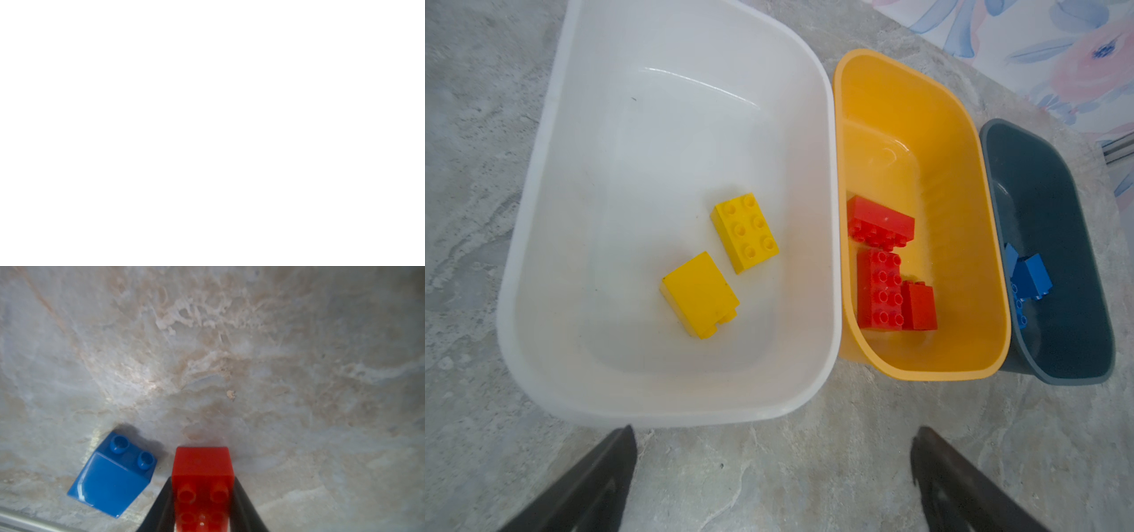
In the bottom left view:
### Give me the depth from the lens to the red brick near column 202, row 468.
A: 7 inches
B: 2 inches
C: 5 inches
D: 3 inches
D

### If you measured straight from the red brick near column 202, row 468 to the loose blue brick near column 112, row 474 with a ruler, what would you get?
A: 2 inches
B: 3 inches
A

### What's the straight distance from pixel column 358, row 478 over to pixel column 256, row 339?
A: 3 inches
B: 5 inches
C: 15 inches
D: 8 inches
B

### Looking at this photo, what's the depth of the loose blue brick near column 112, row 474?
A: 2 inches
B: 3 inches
B

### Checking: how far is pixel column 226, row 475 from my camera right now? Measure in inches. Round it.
3 inches

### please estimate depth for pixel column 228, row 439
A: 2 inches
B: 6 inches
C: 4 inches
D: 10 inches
C

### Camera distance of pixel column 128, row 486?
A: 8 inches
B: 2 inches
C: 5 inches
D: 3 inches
D

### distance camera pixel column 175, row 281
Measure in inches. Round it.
2 inches

